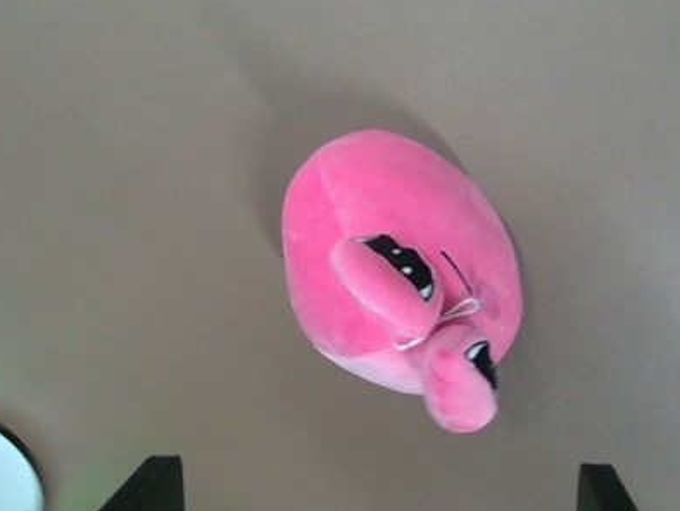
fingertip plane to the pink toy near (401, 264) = 17cm
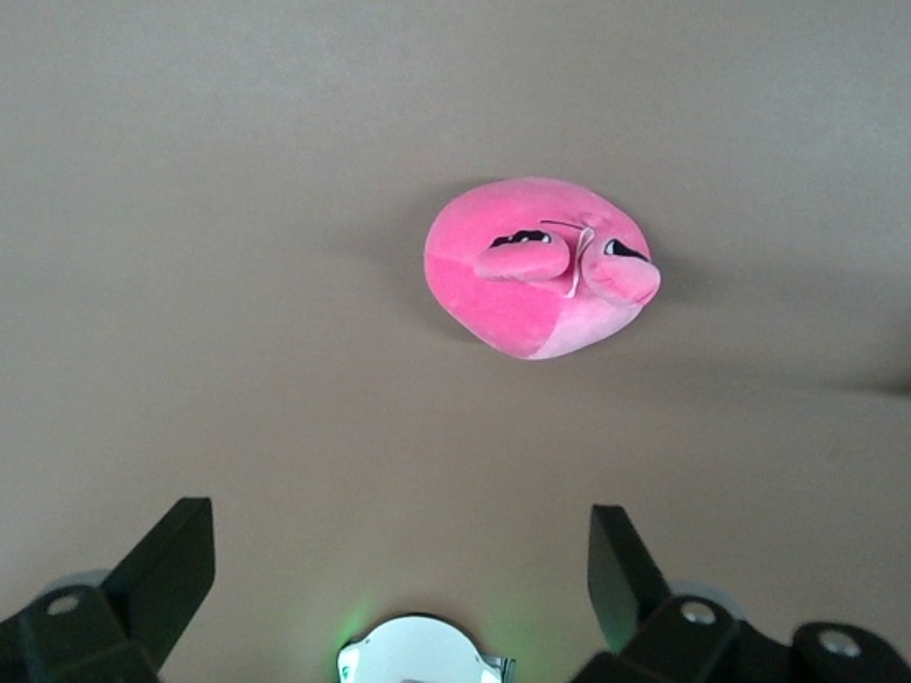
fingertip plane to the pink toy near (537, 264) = 25cm
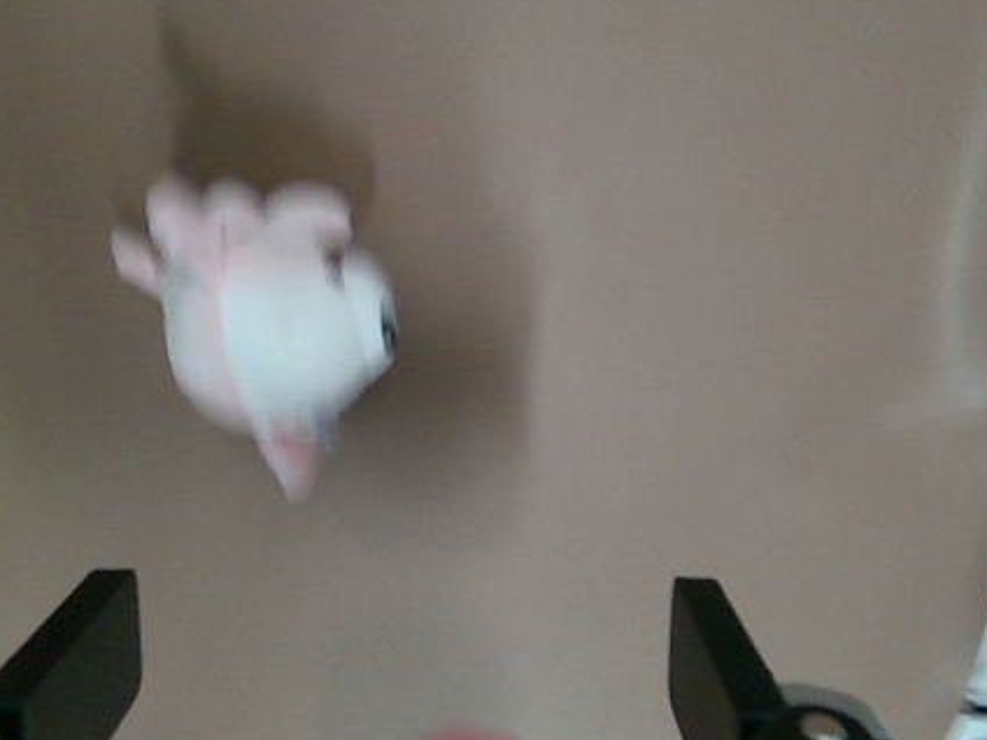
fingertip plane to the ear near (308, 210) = 36cm
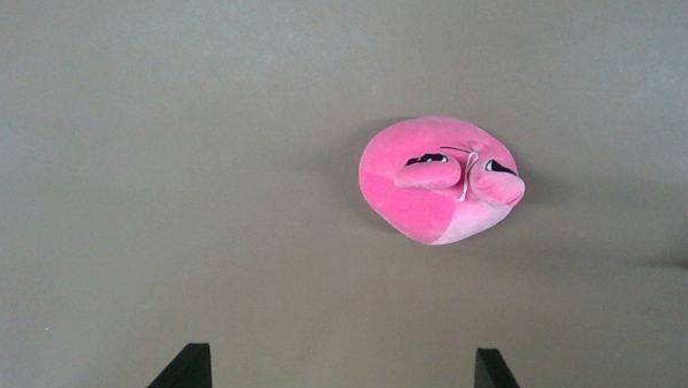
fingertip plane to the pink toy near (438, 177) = 25cm
